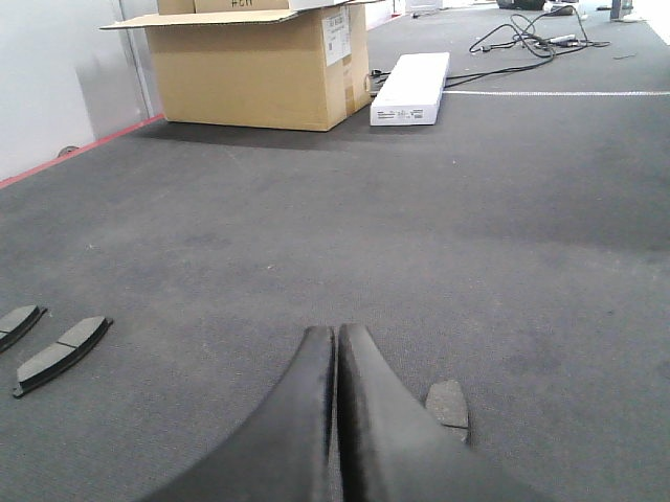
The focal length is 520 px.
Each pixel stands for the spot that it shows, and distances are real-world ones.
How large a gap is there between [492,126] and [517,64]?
62.9cm

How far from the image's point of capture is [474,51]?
5.965ft

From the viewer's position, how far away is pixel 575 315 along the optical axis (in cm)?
51.0

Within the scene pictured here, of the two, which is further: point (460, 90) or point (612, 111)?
point (460, 90)

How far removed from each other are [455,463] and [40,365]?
0.527 meters

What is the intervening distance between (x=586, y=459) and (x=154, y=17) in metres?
1.183

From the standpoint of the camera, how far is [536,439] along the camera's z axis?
39.0 cm

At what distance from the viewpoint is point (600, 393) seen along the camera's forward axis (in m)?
0.424

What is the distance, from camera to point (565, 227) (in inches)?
26.21

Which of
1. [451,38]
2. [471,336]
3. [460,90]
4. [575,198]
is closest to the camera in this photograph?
[471,336]

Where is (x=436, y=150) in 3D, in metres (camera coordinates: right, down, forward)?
(0.191, -0.158, 0.967)

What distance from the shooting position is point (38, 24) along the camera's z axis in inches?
42.64

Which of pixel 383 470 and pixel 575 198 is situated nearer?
pixel 383 470

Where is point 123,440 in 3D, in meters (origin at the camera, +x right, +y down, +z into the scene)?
(-0.172, 0.169, 0.425)

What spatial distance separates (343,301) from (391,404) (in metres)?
0.475

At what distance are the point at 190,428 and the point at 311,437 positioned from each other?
39.0 centimetres

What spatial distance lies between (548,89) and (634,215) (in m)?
0.693

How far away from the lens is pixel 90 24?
1216 mm

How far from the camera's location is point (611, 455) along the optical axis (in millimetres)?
374

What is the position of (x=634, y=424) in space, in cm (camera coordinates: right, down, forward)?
(22.9, 14.4, 39.5)

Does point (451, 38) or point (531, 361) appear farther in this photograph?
point (451, 38)

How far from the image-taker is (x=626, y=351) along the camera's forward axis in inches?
18.19

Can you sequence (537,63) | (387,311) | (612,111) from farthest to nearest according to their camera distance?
(537,63) → (612,111) → (387,311)
